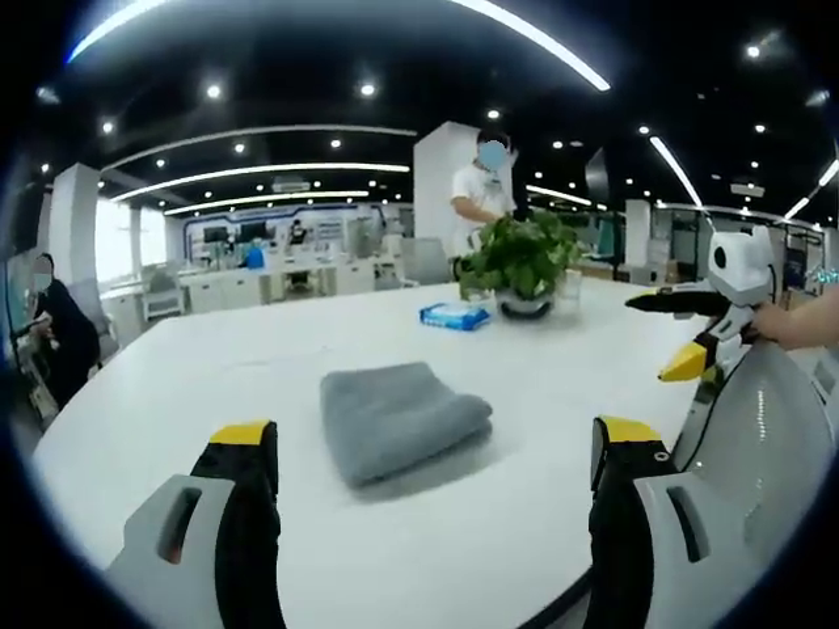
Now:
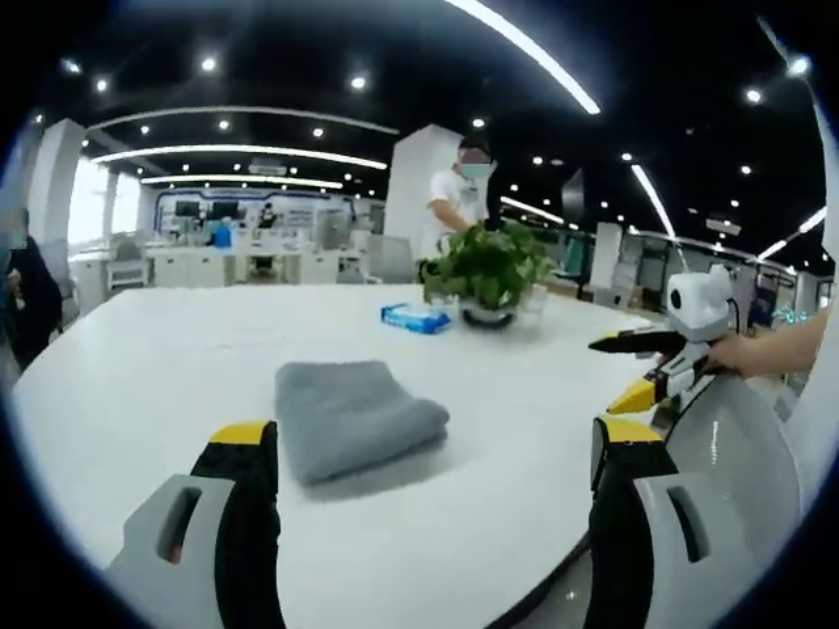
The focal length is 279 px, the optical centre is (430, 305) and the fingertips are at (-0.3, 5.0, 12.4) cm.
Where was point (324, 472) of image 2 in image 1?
[369, 473]
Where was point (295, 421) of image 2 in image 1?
[339, 426]
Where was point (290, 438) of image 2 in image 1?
[335, 442]
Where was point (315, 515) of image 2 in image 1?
[358, 517]
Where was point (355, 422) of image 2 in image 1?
[397, 422]
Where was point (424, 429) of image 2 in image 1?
[466, 425]
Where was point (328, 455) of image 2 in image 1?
[370, 456]
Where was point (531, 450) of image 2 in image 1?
[574, 437]
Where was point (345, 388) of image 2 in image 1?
[386, 391]
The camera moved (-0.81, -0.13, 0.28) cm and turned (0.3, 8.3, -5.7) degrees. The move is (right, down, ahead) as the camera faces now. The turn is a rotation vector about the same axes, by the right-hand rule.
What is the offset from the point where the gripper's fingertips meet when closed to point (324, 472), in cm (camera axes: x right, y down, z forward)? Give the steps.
In image 1: (369, 473)
Lens distortion: too large to triangulate
Depth by eye ≈ 21.8 cm
Right of the camera ≈ -10.1 cm
Down from the camera ≈ 16.0 cm
From the fingertips = (right, down, depth) - fingertips = (-10.1, 16.0, 21.8) - (-0.3, 5.0, 12.4) = (-9.8, 11.0, 9.4) cm
Would the fingertips close on that exact spot? no
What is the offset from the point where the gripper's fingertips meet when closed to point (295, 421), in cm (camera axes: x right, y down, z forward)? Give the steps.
In image 1: (339, 426)
Lens distortion: too large to triangulate
Depth by eye ≈ 27.5 cm
Right of the camera ≈ -15.6 cm
Down from the camera ≈ 13.4 cm
From the fingertips = (right, down, depth) - fingertips = (-15.6, 13.4, 27.5) - (-0.3, 5.0, 12.4) = (-15.3, 8.4, 15.1) cm
Would the fingertips close on that exact spot? no
